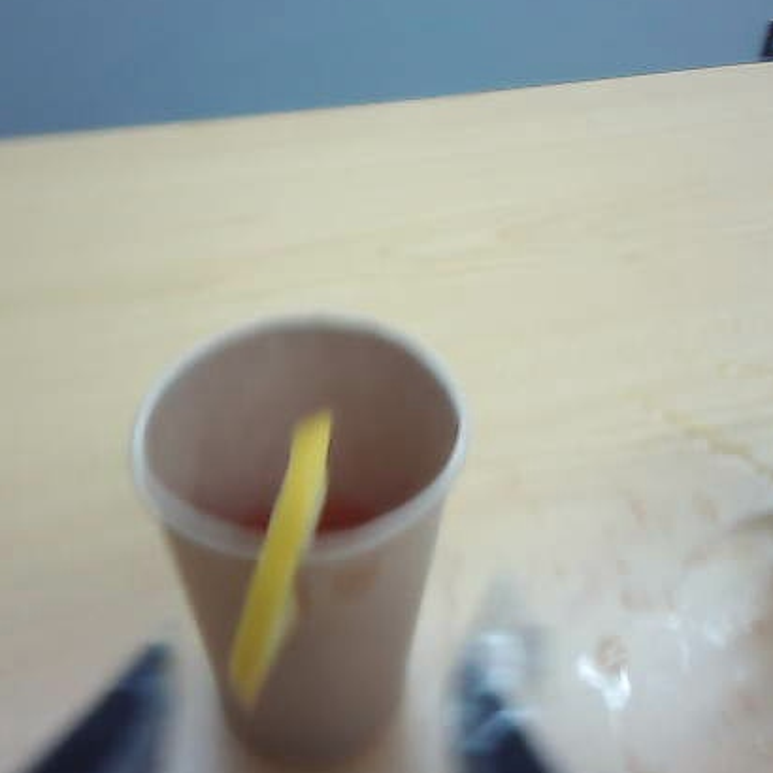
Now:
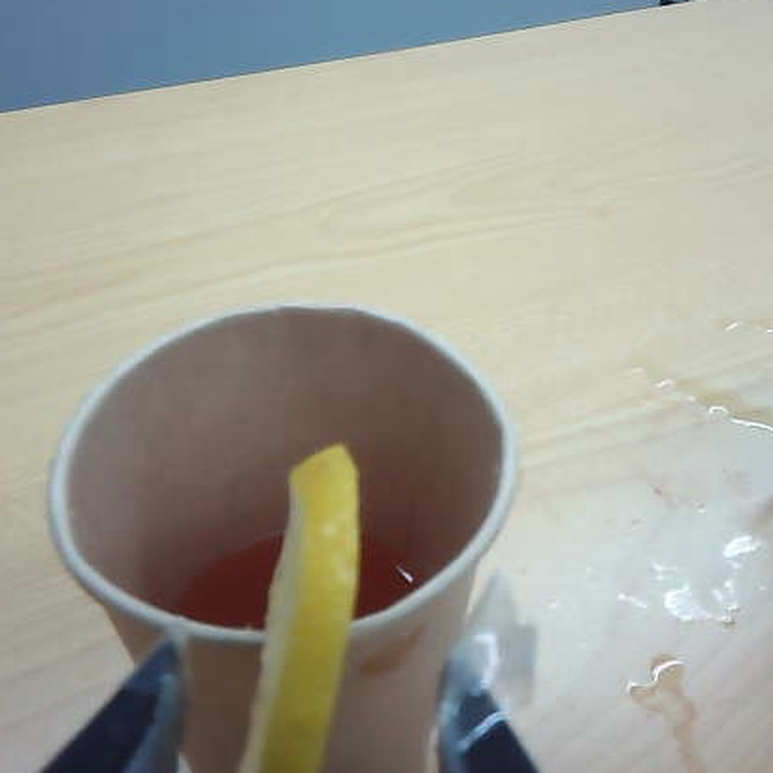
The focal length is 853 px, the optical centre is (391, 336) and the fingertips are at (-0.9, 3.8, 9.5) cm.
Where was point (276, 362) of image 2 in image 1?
[306, 363]
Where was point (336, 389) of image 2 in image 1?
[349, 387]
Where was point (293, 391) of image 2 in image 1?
[317, 385]
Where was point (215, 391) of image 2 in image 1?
[258, 381]
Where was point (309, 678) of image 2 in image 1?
[278, 567]
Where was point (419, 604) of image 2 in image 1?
[375, 538]
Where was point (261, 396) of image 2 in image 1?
[292, 388]
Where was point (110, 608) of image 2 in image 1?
[162, 526]
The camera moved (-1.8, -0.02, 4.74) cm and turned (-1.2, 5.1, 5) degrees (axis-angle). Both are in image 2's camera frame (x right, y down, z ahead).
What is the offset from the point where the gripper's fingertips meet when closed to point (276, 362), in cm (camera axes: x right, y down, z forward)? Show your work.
Same point in image 1: (306, 363)
Lens distortion: small
Corrected for the turn = (306, 363) rotated by (1.2, -5.1, -5) degrees = (231, 356)
Shift in x = 231 − 276 = -45 px
Pixels from centre = 231 − 391 = -160 px
Depth = (focal length × move right − pixels from centre × move ahead) ÷ shift = (853 × (-1.8) − (-160) × 4.74) ÷ (-45) = (-1535.4 − (-758.4)) ÷ (-45) = -777 ÷ (-45) = 17.3 cm
Right of the camera = (x − centre x) × depth ÷ focal length = (276 − 391) × 17.3 ÷ 853 = -2.3 cm
Down from the camera = (y − centre y) × depth ÷ focal length = (362 − 336) × 17.3 ÷ 853 = 0.5 cm
From the fingertips = (right, down, depth) − fingertips = (-2.3, 0.5, 17.3) − (-0.9, 3.8, 9.5) = (-1.4, -3.3, 7.8) cm
Between the fingers? no
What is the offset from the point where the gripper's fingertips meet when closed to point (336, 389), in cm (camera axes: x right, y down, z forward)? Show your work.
Same point in image 1: (349, 387)
Lens distortion: small
Corrected for the turn = (349, 387) rotated by (1.2, -5.1, -5) degrees = (276, 376)
Shift in x = 276 − 336 = -60 px
Pixels from centre = 276 − 391 = -115 px
Depth = (focal length × move right − pixels from centre × move ahead) ÷ shift = (853 × (-1.8) − (-115) × 4.74) ÷ (-60) = (-1535.4 − (-545.1)) ÷ (-60) = -990.3 ÷ (-60) = 16.5 cm
Right of the camera = (x − centre x) × depth ÷ focal length = (336 − 391) × 16.5 ÷ 853 = -1.1 cm
Down from the camera = (y − centre y) × depth ÷ focal length = (389 − 336) × 16.5 ÷ 853 = 1.0 cm
From the fingertips = (right, down, depth) − fingertips = (-1.1, 1.0, 16.5) − (-0.9, 3.8, 9.5) = (-0.2, -2.8, 7.0) cm
Between the fingers? no
